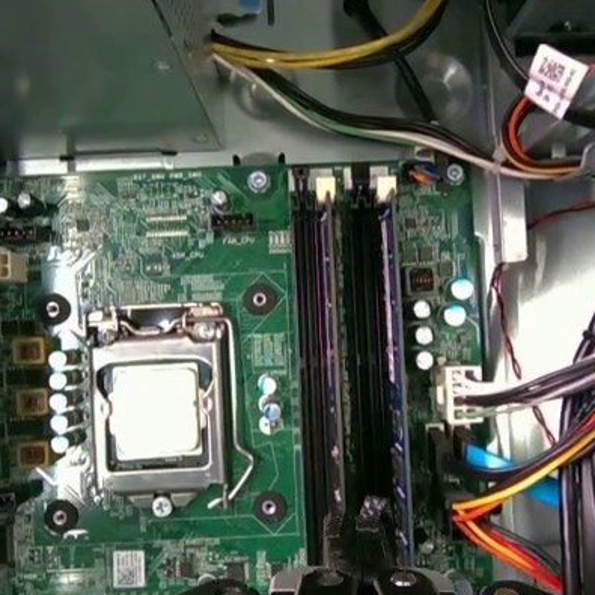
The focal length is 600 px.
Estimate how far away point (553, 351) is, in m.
0.238
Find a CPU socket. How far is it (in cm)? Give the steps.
Location: (163, 365)
Opposite edges: (158, 305), (167, 494)
Apparent size = √((167 - 158)² + (494 - 305)²) = 189 px
True size ≈ 6.7 cm
Depth = focal length × true size / apparent size = 600 × 6.7 / 189 = 21.3 cm
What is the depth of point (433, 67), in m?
0.234
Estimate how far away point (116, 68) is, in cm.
15.5
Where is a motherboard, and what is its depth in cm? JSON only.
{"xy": [119, 383], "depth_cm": 21.0}
